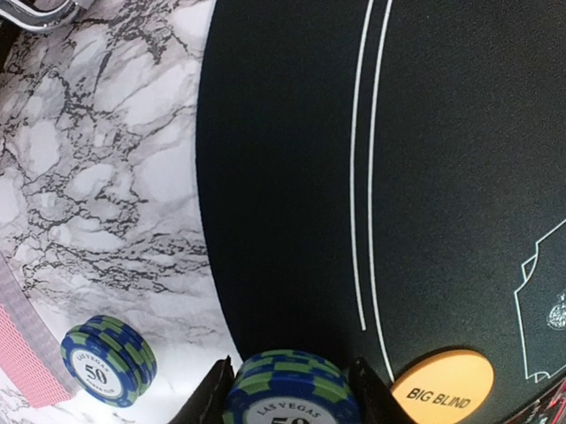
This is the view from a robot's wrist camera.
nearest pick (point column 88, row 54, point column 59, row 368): point column 88, row 54
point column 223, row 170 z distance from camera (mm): 85
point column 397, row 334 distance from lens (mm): 95
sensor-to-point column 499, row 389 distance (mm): 99
